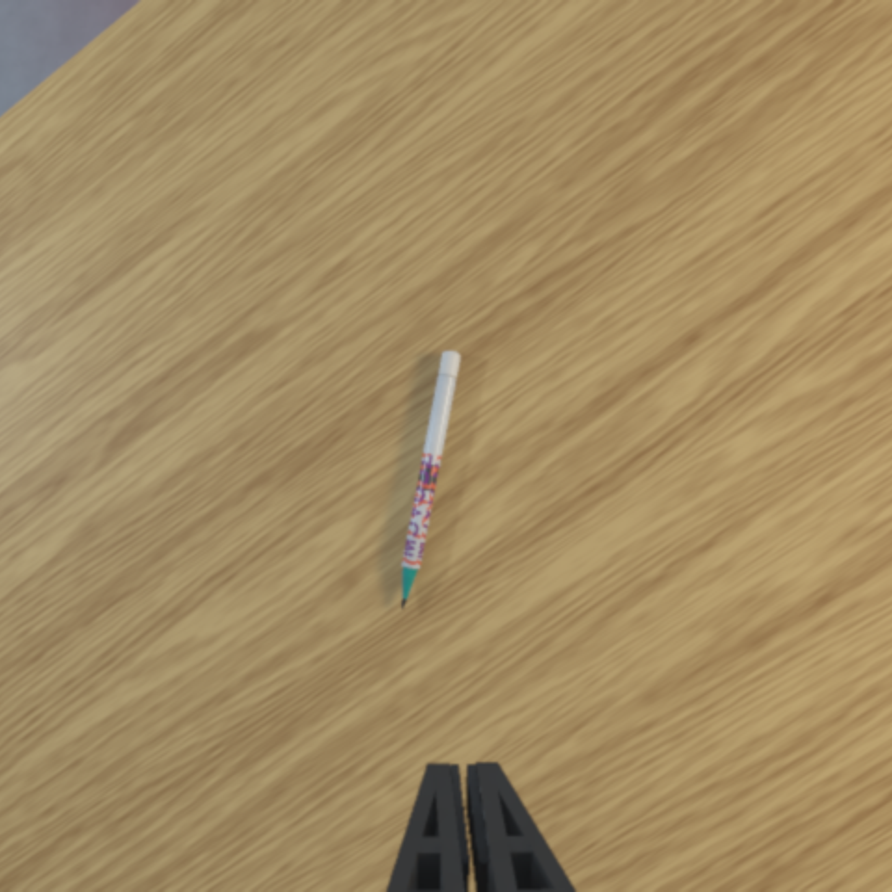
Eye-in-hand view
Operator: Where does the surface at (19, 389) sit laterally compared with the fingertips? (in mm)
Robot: 188 mm to the left.
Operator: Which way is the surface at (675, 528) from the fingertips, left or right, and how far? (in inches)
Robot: Just about 4.0 in to the right.
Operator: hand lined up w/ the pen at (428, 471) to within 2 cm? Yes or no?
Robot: No
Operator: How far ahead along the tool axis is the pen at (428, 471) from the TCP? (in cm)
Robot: About 20.9 cm along the axis.
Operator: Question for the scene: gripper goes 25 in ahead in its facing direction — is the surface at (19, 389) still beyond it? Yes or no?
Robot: No
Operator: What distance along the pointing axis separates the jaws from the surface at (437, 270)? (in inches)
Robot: Roughly 10.1 in.
